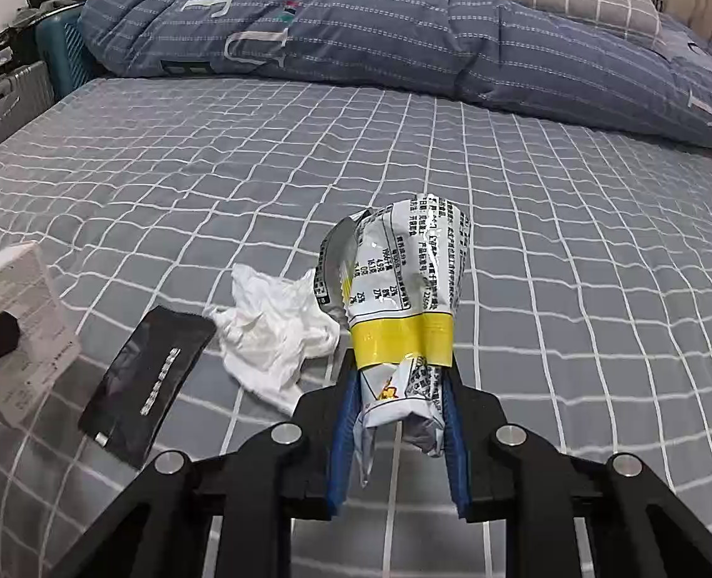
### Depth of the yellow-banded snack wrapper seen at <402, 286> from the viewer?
~10.9 cm.

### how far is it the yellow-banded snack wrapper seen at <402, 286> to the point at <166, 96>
~78.0 cm.

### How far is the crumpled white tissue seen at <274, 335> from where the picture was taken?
~22.7 cm.

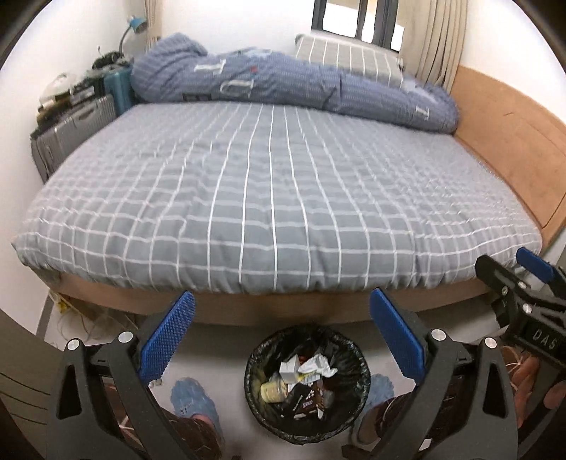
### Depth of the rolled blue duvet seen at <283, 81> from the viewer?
~78.0 cm.

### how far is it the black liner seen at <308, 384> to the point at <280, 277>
~40.7 cm.

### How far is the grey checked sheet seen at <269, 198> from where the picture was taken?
~36.6 cm.

